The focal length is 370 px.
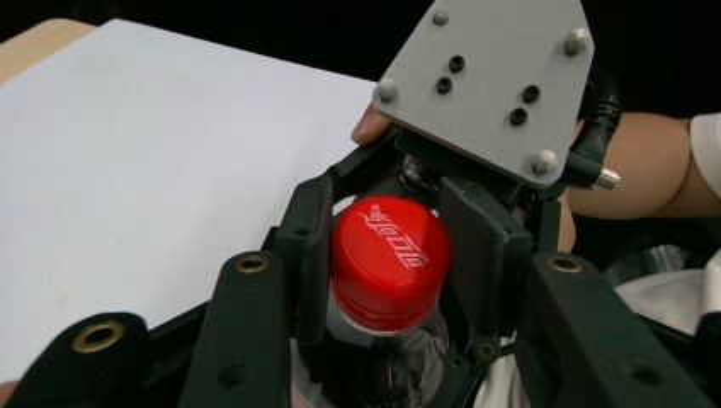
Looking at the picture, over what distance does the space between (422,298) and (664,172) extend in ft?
1.06

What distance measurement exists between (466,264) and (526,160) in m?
0.04

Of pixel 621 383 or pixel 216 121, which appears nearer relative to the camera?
pixel 621 383

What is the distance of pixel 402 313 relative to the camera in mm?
89

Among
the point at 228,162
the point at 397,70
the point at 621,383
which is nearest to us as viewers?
the point at 621,383

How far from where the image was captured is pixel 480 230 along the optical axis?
0.08 meters

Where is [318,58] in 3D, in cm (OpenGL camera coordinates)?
(-10.0, 34.5, -87.3)

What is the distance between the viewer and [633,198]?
1.016ft

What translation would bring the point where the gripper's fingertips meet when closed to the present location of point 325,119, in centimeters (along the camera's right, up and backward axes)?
(-5.3, 10.6, -34.6)

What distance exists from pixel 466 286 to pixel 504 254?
0.059 ft

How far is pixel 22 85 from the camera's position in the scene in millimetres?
403

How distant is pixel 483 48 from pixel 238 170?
313 mm

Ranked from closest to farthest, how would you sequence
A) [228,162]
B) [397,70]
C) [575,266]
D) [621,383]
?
[621,383], [575,266], [397,70], [228,162]

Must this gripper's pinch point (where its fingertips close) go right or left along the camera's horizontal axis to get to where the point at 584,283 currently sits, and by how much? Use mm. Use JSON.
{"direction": "right", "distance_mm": 31}

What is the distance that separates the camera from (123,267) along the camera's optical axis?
29.8cm

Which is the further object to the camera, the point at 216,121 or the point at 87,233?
the point at 216,121

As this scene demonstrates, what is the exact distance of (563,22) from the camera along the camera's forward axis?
0.11 m

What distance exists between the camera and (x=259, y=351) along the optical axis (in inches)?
2.06

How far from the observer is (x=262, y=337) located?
55mm

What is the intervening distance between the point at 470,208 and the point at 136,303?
28.7 centimetres

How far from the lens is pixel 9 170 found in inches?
13.15

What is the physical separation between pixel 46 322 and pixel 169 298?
0.08 meters

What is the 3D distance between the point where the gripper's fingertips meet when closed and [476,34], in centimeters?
6.2

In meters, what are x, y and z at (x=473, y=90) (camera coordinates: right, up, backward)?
(0.035, 0.035, -0.115)

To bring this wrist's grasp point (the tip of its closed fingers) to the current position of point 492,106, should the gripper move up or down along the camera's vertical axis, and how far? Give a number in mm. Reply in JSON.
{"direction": "up", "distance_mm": 32}

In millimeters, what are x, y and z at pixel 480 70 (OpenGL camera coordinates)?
(37, 42, -115)

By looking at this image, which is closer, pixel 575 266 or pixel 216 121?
pixel 575 266
